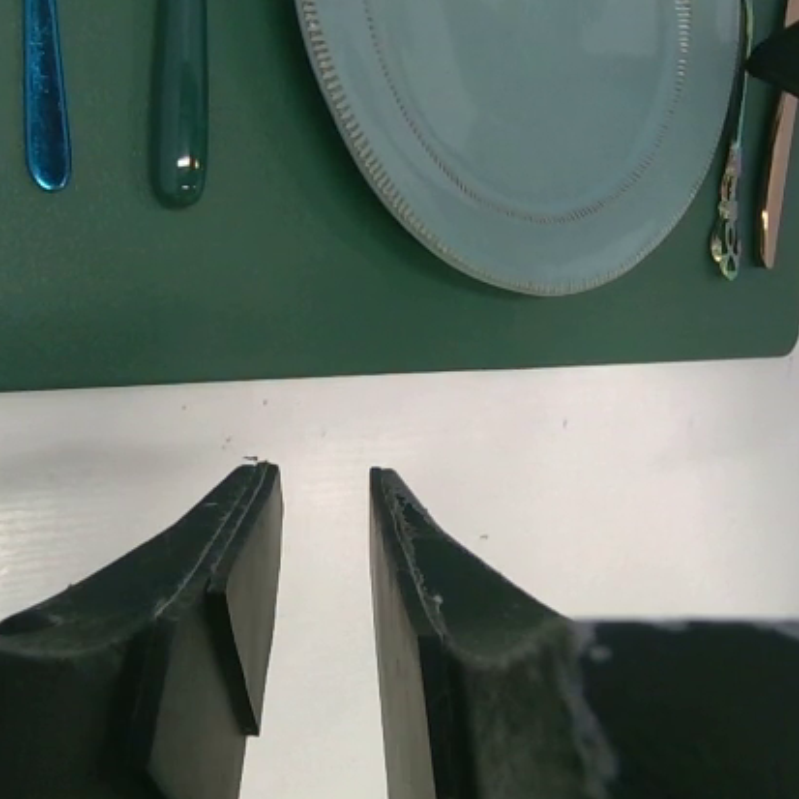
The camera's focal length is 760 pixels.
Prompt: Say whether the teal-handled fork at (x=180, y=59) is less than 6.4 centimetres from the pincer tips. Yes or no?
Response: No.

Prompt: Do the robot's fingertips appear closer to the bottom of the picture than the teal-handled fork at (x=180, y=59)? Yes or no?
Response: Yes.

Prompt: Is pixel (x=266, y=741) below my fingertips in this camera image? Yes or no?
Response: Yes.

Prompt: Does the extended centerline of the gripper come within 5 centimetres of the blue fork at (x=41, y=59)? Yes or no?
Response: No.

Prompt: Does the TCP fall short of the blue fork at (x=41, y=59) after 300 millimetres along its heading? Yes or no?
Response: No.

